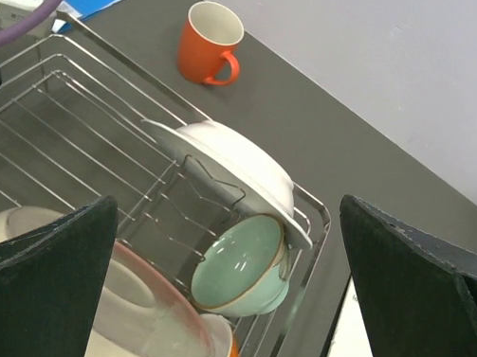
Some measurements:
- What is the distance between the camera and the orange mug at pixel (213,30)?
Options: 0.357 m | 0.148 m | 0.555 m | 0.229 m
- 0.555 m
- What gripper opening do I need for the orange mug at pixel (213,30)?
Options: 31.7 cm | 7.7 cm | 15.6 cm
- 7.7 cm
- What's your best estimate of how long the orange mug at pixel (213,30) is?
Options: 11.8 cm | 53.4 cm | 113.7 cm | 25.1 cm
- 11.8 cm
